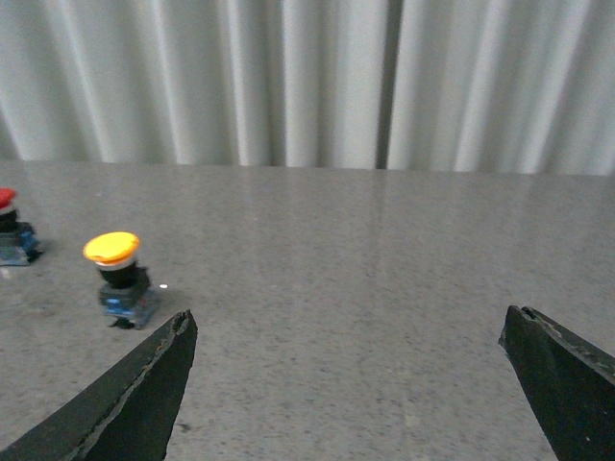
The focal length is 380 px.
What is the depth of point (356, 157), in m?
0.675
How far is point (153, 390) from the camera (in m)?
0.077
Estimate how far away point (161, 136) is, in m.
0.695
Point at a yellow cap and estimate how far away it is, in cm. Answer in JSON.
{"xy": [113, 247], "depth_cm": 27.9}
